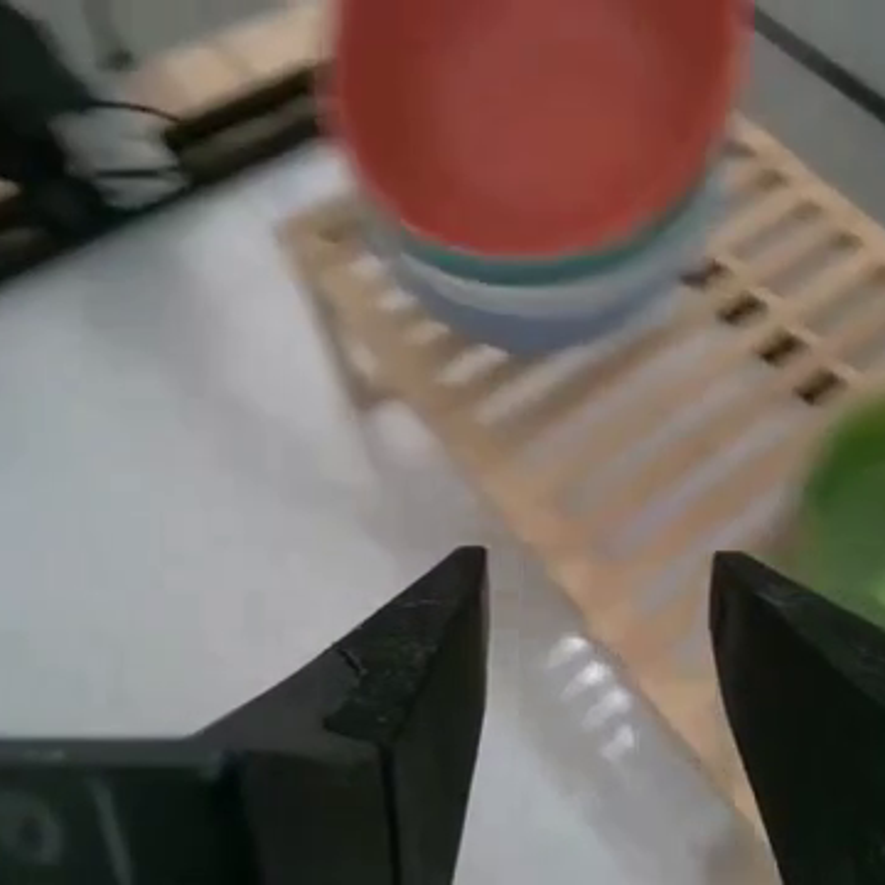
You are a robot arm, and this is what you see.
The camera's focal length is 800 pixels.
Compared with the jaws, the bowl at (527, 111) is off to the left.
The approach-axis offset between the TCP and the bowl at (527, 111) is 24 cm.
